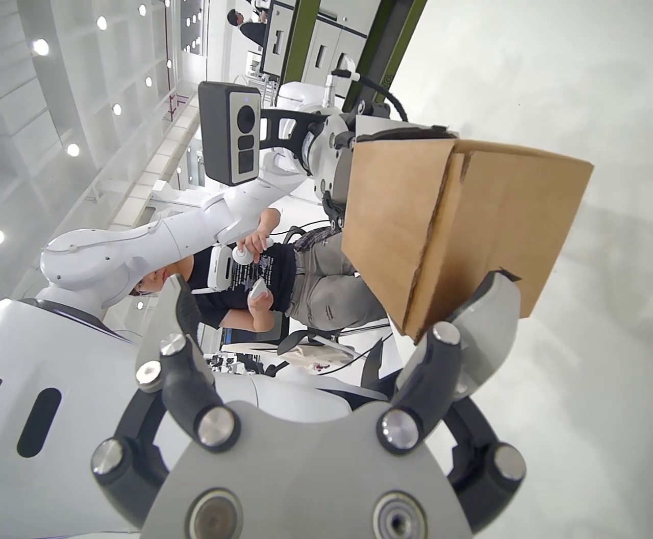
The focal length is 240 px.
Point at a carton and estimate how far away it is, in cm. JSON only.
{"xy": [459, 219], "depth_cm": 8.5}
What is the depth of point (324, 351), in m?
1.09
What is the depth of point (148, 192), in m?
4.49
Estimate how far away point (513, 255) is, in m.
0.10
